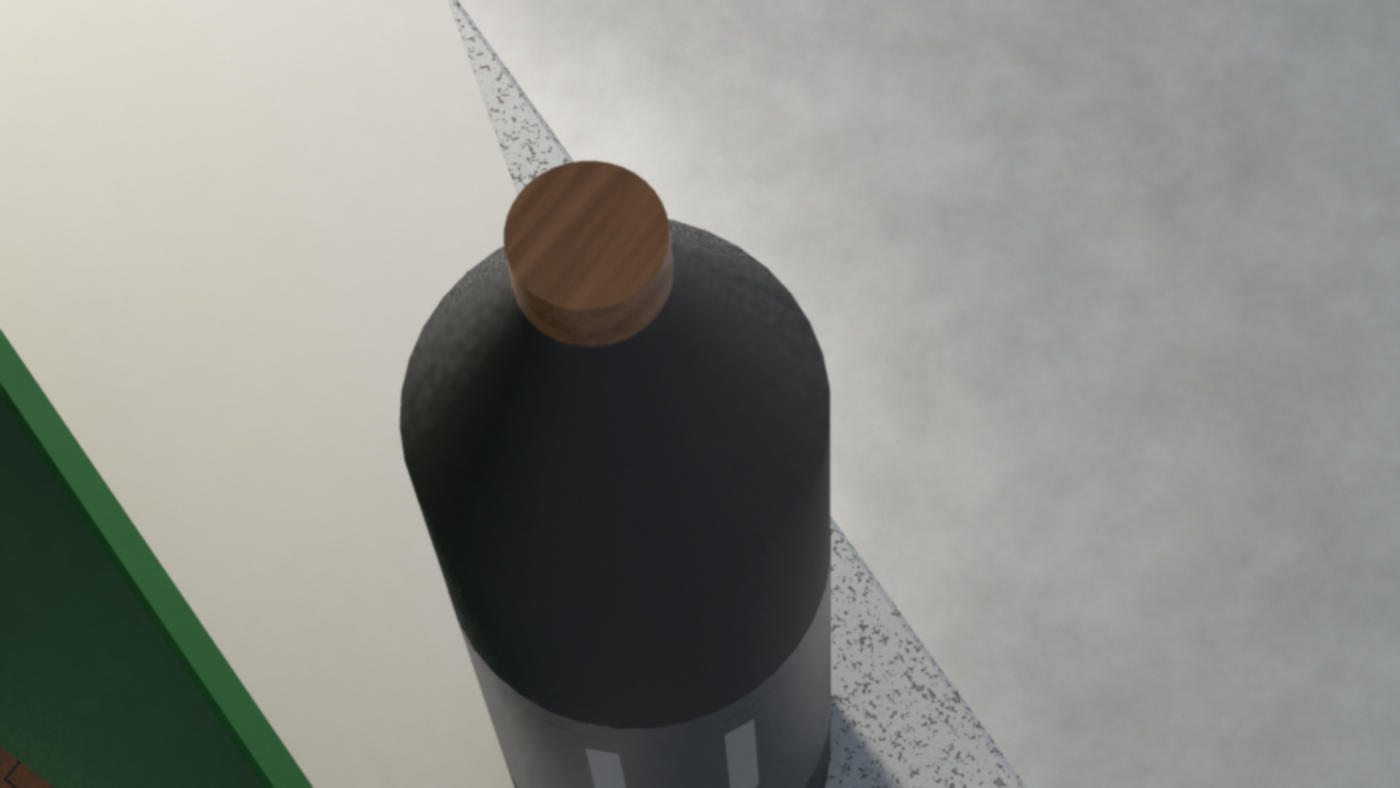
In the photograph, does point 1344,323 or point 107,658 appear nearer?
point 107,658

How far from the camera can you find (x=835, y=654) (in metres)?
0.84

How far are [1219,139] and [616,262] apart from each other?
136.9cm

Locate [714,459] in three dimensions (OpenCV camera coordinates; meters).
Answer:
(0.003, 0.013, 0.588)

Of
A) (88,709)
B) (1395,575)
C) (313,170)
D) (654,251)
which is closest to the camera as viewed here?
(654,251)

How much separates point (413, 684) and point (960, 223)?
1.05 m

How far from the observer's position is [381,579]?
85.6 centimetres

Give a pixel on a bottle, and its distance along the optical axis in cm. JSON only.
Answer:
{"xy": [630, 495], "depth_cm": 58.5}

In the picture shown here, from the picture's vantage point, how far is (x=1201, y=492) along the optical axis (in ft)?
5.83

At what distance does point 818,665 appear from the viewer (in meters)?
0.72

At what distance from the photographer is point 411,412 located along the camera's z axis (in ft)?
2.02

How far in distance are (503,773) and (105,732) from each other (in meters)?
0.11

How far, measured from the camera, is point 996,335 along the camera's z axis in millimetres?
1821

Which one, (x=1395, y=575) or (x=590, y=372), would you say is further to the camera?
(x=1395, y=575)

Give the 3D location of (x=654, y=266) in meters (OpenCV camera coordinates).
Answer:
(-0.008, -0.023, 0.546)

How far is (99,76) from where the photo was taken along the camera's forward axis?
3.035 feet

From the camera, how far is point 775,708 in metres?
0.70

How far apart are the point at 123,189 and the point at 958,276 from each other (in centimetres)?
98.5
